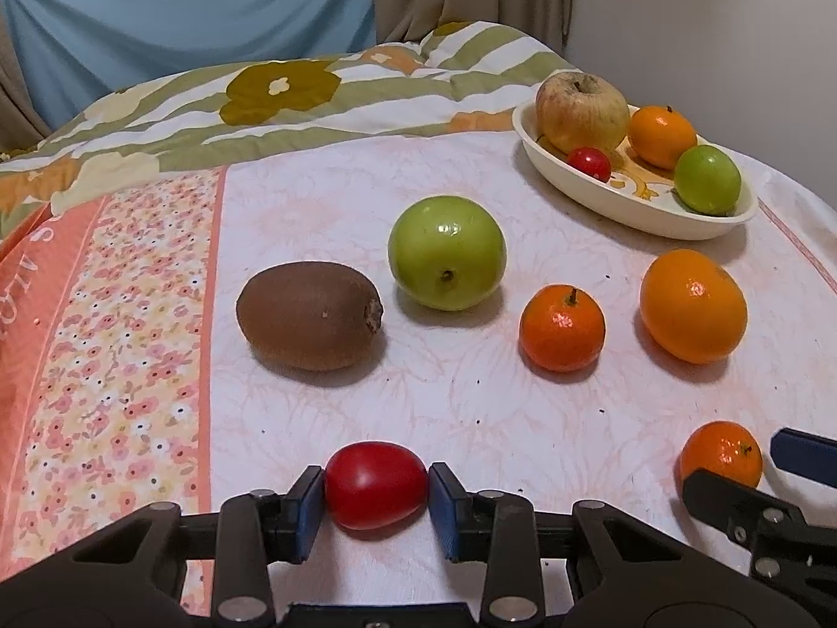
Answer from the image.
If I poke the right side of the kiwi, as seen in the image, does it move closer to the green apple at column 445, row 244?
no
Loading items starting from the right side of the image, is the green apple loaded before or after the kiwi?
before
